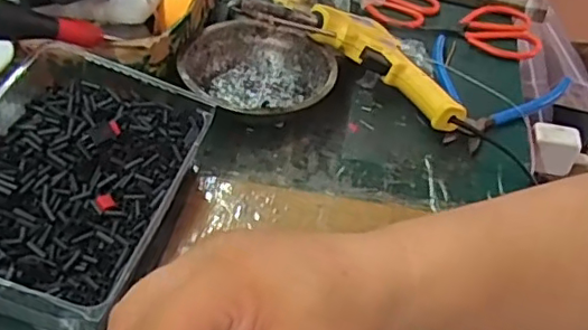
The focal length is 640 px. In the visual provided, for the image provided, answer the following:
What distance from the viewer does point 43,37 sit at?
17.99 inches

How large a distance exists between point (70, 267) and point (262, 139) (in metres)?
0.18

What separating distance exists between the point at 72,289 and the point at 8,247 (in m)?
0.05

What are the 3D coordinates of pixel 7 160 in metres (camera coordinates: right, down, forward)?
(-0.185, -0.003, 0.424)

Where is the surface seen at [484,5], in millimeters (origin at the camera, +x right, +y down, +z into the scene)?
(199, -167, 654)

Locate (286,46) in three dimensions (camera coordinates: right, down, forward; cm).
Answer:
(-0.7, -10.7, 57.4)

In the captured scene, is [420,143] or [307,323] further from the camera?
[420,143]

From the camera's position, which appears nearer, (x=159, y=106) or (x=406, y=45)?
(x=159, y=106)

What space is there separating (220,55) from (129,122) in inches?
5.41

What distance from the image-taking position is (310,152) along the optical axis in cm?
51.2

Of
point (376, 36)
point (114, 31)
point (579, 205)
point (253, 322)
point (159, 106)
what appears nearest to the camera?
point (253, 322)

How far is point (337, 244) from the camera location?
27.8 centimetres

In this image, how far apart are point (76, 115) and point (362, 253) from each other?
10.28 inches

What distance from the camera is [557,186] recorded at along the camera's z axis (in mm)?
332

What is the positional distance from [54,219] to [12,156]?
0.169 feet

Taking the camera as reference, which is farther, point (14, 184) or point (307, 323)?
point (14, 184)

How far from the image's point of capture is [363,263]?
270 mm

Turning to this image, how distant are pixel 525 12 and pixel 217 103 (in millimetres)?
358

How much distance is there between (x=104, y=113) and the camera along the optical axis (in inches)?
17.90

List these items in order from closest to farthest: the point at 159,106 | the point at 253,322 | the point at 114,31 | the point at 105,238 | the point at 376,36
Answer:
1. the point at 253,322
2. the point at 105,238
3. the point at 159,106
4. the point at 114,31
5. the point at 376,36

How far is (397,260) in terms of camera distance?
0.28 m

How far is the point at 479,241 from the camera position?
29.2 centimetres

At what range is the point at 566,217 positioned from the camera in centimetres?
31.2
